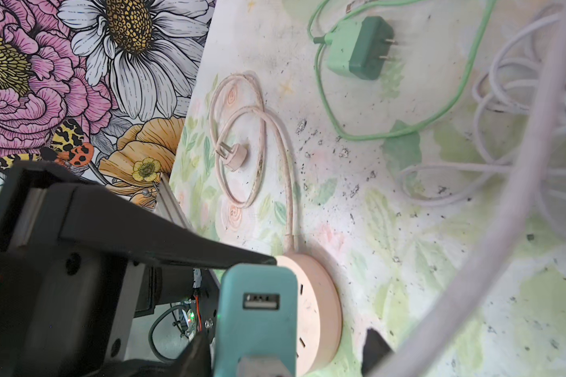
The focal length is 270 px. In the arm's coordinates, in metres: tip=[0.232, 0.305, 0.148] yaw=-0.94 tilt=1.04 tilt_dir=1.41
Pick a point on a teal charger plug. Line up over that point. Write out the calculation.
Teal charger plug: at (257, 301)
Spot straight below the gripper: (282, 345)
Offset right in the picture ≈ 0.000 m
Offset up in the picture ≈ 0.015 m
Picture right, in the arm's axes = (cos(yaw), sin(yaw)) = (cos(-0.94), sin(-0.94)) = (0.590, -0.808)
Picture up, in the arm's axes = (-sin(yaw), cos(yaw)) = (0.808, 0.590)
Move = offset right · picture right + offset up · picture up = 0.000 · (0.590, -0.808) + 0.015 · (0.808, 0.590) = (0.012, 0.009) m
New position = tip + move = (0.232, 0.305) + (0.012, 0.009) = (0.244, 0.314) m
Distance to move = √(0.012² + 0.009²) = 0.015 m
Already lined up (within 0.02 m)? 0.015 < 0.02, so yes
